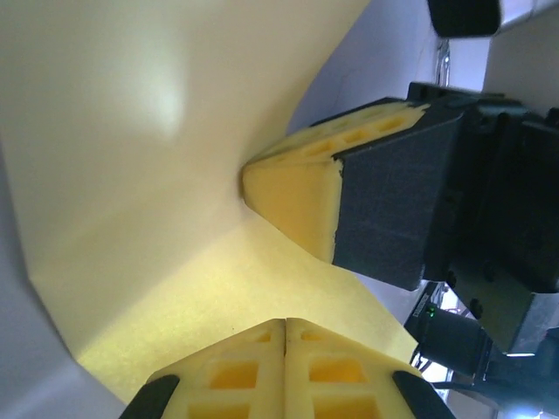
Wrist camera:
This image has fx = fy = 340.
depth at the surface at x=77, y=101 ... 8 cm
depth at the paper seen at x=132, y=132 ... 9 cm
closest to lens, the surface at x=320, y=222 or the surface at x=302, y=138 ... The surface at x=320, y=222
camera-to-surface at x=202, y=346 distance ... 13 cm
